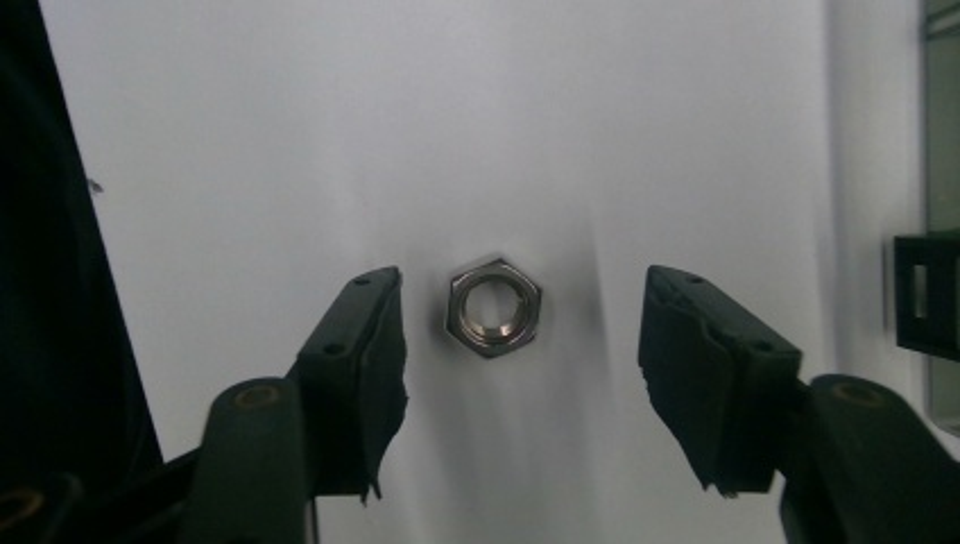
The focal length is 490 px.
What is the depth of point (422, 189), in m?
0.115
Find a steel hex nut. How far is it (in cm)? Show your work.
Position in the image: (492, 341)
Edges: (486, 357), (501, 258)
Size in pixels = √((501 - 486)² + (357 - 258)²) = 100 px
Real size ≈ 2.3 cm
Distance = focal length × real size / size in pixels = 490 × 2.3 / 100 = 11.3 cm
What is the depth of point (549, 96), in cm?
11.3
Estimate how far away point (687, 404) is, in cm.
7.9
